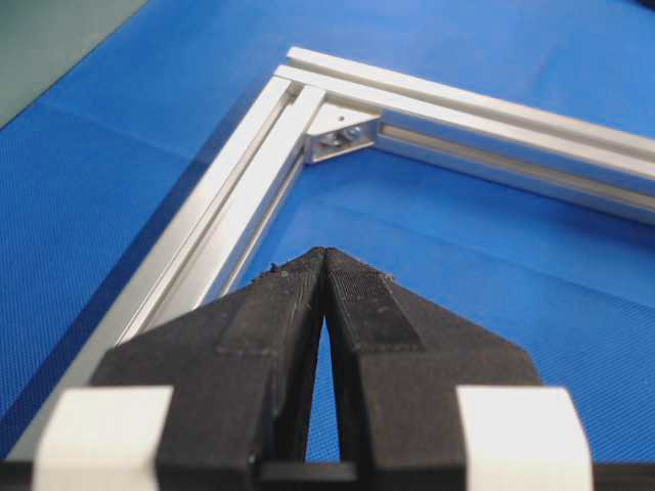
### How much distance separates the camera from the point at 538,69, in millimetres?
399mm

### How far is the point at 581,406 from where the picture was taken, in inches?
9.8in

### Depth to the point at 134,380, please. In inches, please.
2.9in

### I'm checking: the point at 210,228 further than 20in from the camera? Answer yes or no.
no

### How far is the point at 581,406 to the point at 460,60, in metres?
0.230m

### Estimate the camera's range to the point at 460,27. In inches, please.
16.7in

